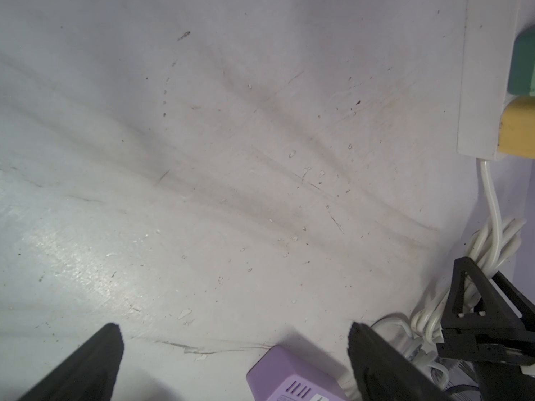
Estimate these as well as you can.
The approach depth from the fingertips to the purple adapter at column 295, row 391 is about 6.9 centimetres.
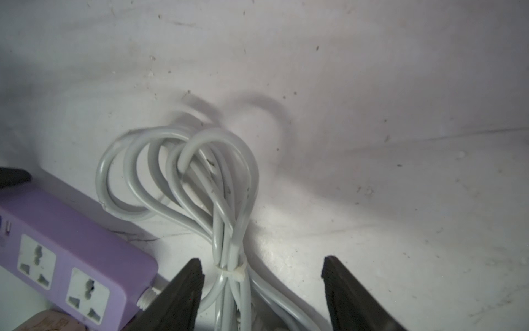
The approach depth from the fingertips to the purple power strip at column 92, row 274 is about 2.4 centimetres.
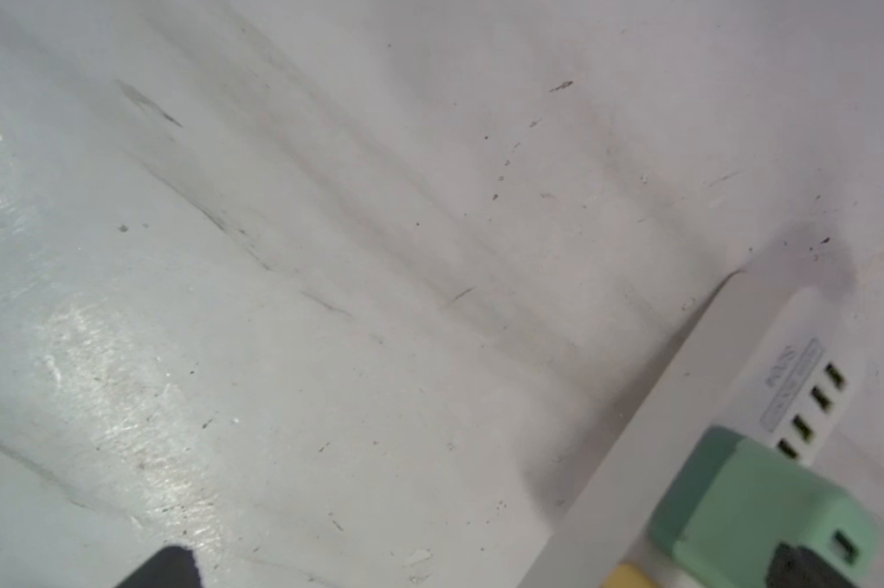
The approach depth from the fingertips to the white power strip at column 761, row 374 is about 10.0 centimetres.
